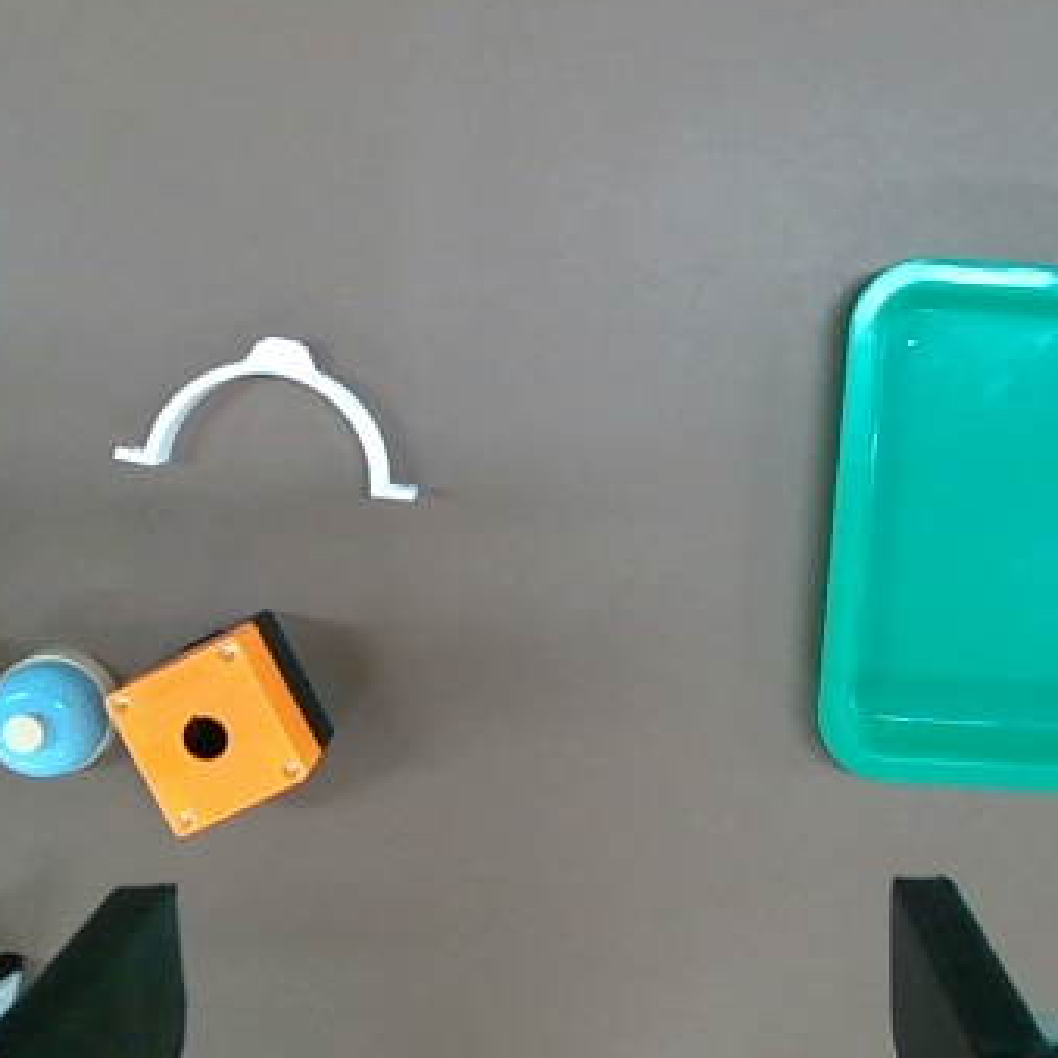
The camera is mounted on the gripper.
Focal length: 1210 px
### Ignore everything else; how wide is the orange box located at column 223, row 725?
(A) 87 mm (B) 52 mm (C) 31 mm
A

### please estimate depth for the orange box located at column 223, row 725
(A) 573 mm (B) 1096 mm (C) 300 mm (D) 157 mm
A

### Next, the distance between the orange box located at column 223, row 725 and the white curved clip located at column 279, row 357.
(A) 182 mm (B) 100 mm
A

